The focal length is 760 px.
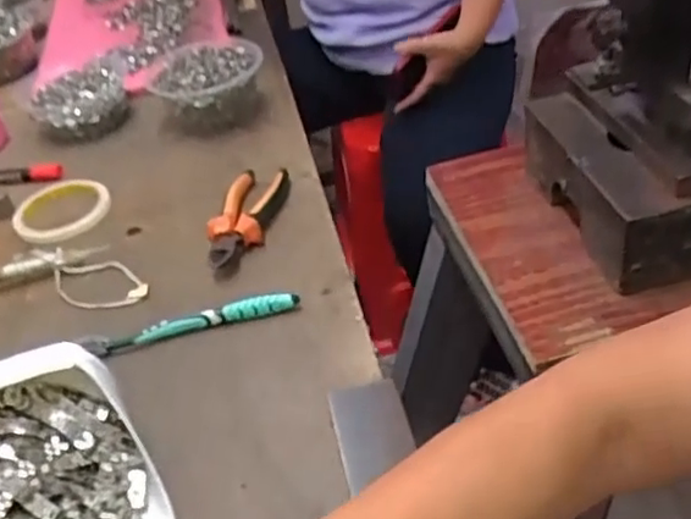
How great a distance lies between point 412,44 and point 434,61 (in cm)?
5.6

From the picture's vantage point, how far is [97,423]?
0.506 meters

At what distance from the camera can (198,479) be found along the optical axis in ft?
1.642

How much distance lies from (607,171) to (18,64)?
82.9 cm

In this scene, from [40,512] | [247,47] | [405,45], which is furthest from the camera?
[405,45]

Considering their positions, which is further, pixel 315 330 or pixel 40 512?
pixel 315 330

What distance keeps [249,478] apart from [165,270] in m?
0.243

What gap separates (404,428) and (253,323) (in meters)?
0.168

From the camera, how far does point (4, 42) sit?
1.046 meters

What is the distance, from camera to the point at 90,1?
1276 mm

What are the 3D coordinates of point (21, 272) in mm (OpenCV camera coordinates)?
(-297, 12, 697)

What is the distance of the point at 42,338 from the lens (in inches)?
26.32

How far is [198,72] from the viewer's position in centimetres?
85.6

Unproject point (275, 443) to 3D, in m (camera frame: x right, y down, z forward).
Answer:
(-0.048, 0.127, 0.526)

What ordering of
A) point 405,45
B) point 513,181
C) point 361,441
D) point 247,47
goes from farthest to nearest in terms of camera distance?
1. point 405,45
2. point 247,47
3. point 513,181
4. point 361,441

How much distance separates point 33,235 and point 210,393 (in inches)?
12.37

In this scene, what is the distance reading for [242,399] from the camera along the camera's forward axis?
55.6 centimetres

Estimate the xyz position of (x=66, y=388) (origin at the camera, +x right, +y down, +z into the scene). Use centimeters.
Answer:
(-19.7, 9.1, 53.8)

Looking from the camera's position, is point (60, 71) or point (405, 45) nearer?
point (60, 71)

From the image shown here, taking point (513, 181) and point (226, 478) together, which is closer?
point (226, 478)

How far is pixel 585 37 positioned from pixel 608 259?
1954mm

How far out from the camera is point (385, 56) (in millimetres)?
1276

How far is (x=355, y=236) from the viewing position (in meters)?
1.443
